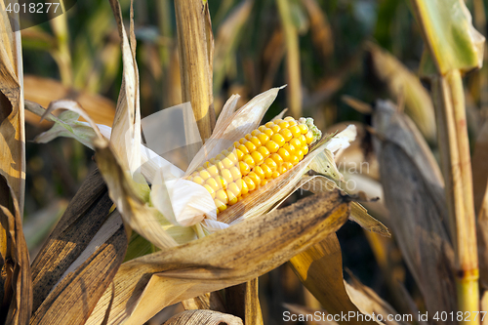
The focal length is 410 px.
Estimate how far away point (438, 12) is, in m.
0.494
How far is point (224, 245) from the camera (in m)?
0.340
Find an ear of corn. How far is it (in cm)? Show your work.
Position in the image: (256, 159)
Edge pixels: (207, 189), (313, 125)
Size in the image = sqrt((313 - 207)^2 + (189 - 125)^2) = 124 px
Physical size ≈ 12.6 cm
Depth = focal length * physical size / size in the image = 410 * 12.6 / 124 = 41.7 cm
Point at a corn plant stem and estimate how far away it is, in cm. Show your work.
Position in the image: (458, 187)
Edge pixels: (448, 74), (471, 322)
Size in the image = sqrt((471 - 448)^2 + (322 - 74)^2) = 249 px
Physical size ≈ 31.3 cm
Depth = focal length * physical size / size in the image = 410 * 31.3 / 249 = 51.5 cm
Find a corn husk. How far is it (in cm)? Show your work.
Position in the image: (220, 259)
Edge pixels: (87, 323), (346, 206)
Size in the image = sqrt((346 - 87)^2 + (323 - 206)^2) = 284 px
Physical size ≈ 23.9 cm
Depth = focal length * physical size / size in the image = 410 * 23.9 / 284 = 34.5 cm
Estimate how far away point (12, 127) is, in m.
0.413
